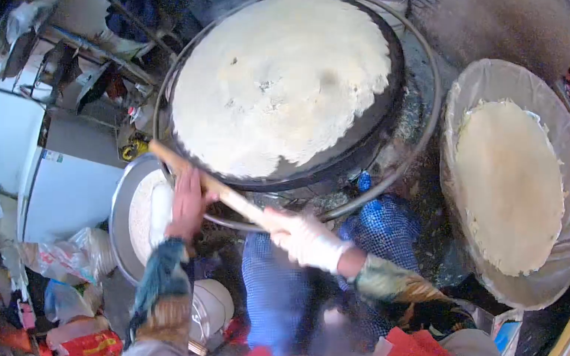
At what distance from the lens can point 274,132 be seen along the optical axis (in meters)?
0.46

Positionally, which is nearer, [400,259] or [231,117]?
[400,259]

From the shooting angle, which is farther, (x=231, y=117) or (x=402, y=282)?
(x=231, y=117)

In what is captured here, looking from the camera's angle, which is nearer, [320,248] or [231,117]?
[320,248]

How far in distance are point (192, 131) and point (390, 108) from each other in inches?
18.00

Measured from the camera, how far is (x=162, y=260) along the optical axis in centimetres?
32.7

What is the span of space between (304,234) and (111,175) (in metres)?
1.33

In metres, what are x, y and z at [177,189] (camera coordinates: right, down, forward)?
(-0.227, 0.018, 0.445)

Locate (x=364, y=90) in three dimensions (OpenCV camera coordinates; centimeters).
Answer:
(15.6, -18.1, 42.1)

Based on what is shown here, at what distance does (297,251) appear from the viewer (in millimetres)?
351

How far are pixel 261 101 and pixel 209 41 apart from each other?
1.115 ft

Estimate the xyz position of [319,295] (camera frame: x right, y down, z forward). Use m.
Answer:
(0.068, 0.230, 0.402)

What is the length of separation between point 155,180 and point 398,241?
0.90 m

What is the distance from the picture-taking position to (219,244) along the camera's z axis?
0.82 metres

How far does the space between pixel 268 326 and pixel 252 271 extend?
14.3cm

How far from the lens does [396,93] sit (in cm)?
40.6

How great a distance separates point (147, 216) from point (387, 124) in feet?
2.94

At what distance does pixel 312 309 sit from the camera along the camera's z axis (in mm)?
397

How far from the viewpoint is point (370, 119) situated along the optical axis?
411 millimetres

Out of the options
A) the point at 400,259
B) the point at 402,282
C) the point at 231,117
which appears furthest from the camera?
the point at 231,117

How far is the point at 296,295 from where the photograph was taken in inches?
16.88

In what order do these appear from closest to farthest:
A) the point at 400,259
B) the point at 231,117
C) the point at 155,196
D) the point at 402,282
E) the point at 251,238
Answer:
the point at 402,282 < the point at 400,259 < the point at 231,117 < the point at 251,238 < the point at 155,196

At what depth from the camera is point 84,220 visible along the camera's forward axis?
1003mm
